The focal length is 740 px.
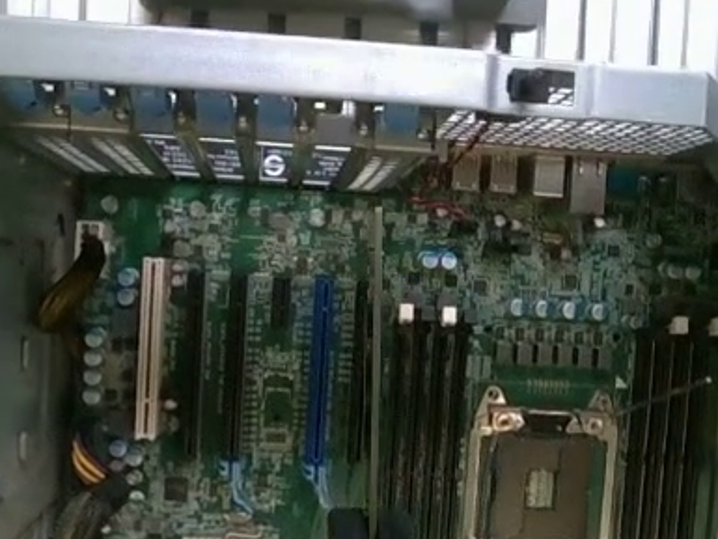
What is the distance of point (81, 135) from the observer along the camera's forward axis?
25.3cm

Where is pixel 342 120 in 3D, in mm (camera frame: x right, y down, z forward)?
(-6, -50, 251)

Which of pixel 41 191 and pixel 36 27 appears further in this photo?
pixel 41 191

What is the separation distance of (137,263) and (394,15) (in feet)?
0.60

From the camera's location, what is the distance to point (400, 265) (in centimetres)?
36.6

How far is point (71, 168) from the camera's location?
0.33 m

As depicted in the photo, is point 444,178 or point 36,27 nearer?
point 36,27

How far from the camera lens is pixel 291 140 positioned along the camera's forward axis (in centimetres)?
25.8

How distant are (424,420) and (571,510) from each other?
9.0 centimetres

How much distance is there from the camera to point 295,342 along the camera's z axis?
1.172ft

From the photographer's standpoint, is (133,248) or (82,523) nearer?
(82,523)

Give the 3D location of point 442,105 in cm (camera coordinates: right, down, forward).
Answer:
(2.4, -4.7, 21.6)

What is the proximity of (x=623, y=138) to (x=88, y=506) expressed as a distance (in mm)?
239

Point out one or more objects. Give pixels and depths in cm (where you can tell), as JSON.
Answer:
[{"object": "ram", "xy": [377, 357]}, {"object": "CPU socket", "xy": [536, 497], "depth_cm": 37.0}]

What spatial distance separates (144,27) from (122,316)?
0.17 meters

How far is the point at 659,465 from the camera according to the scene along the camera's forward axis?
379mm

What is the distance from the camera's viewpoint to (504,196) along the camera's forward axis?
1.218ft

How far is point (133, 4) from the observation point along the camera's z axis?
0.37m
